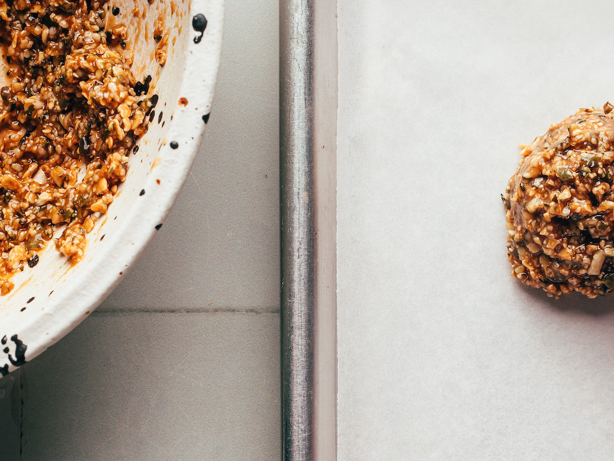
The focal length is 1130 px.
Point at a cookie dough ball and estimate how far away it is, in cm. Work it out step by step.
Pixel: (581, 211)
Edge pixels: (565, 121), (598, 294)
Size in the image = sqrt((598 - 565)^2 + (294 - 121)^2) = 176 px
Physical size: about 4.7 cm
Depth = focal length * physical size / size in the image = 1130 * 4.7 / 176 = 30.2 cm
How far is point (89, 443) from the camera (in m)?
0.34
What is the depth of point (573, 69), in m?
0.32
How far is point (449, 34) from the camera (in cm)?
32.0
